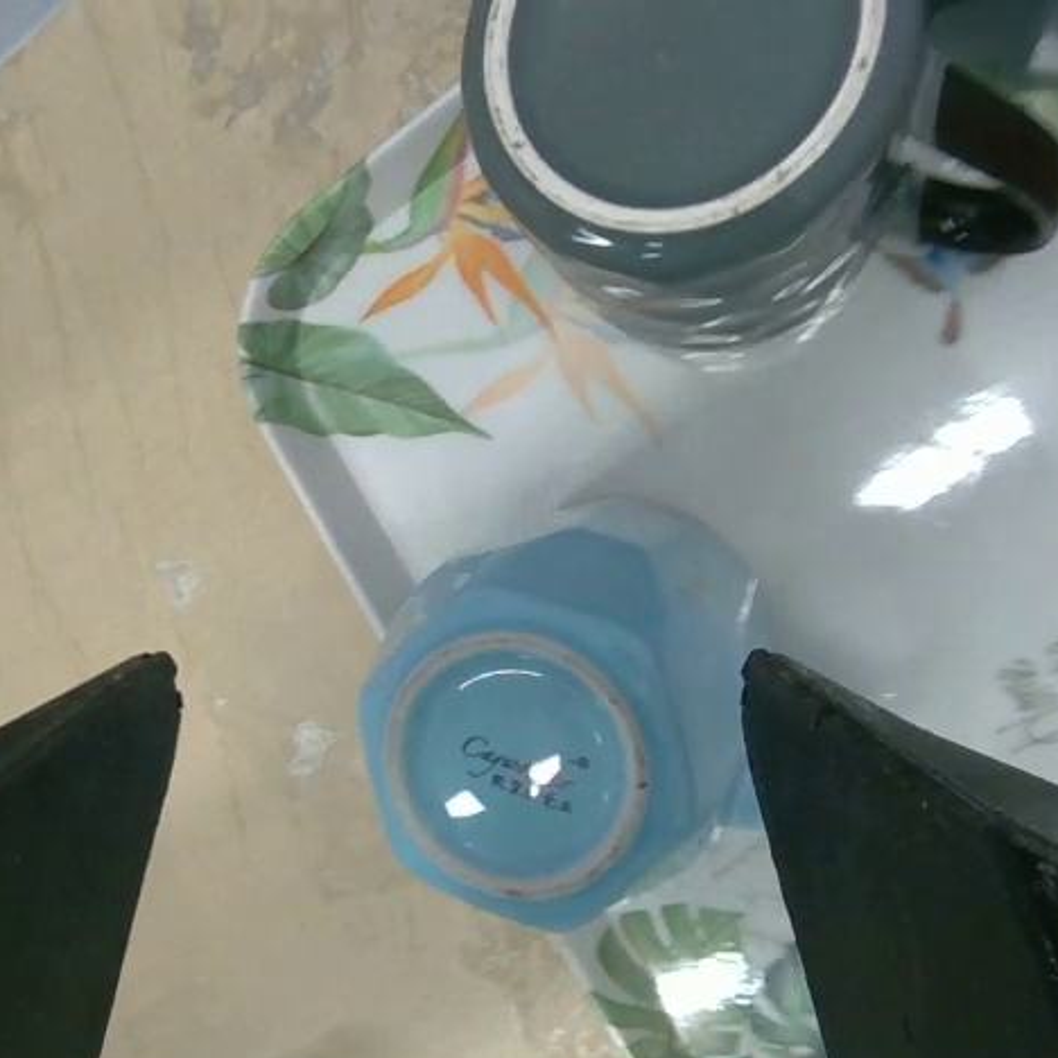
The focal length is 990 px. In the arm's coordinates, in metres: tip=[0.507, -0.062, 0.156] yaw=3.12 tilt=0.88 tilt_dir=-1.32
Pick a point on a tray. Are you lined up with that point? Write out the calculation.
Tray: at (1013, 496)
Spot straight below the gripper: (489, 712)
Error right in the image ≈ 0.102 m
Error up in the image ≈ 0.042 m
Image right, in the arm's axes = (cos(yaw), sin(yaw)) = (cos(3.12), sin(3.12)) = (-1.000, 0.022)
Image up, in the arm's axes = (-sin(yaw), cos(yaw)) = (-0.022, -1.000)
Move = error right × image right + error up × image up = 0.102 × (-1.000, 0.022) + 0.042 × (-0.022, -1.000) = (-0.103, -0.040) m
New position = tip + move = (0.507, -0.062) + (-0.103, -0.040) = (0.404, -0.102) m
Distance to move = √((-0.103)² + (-0.040)²) = 0.110 m
Lined up (within 0.02 m)? 0.110 ≥ 0.02, so no
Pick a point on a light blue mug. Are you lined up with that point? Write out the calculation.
Light blue mug: at (548, 701)
Spot straight below the gripper: (489, 712)
Error right in the image ≈ 0.010 m
Error up in the image ≈ 0.002 m
Image right, in the arm's axes = (cos(yaw), sin(yaw)) = (cos(3.12), sin(3.12)) = (-1.000, 0.022)
Image up, in the arm's axes = (-sin(yaw), cos(yaw)) = (-0.022, -1.000)
Move = error right × image right + error up × image up = 0.010 × (-1.000, 0.022) + 0.002 × (-0.022, -1.000) = (-0.010, -0.002) m
New position = tip + move = (0.507, -0.062) + (-0.010, -0.002) = (0.497, -0.064) m
Distance to move = √((-0.010)² + (-0.002)²) = 0.010 m
Lined up (within 0.02 m)? 0.010 < 0.02, so yes
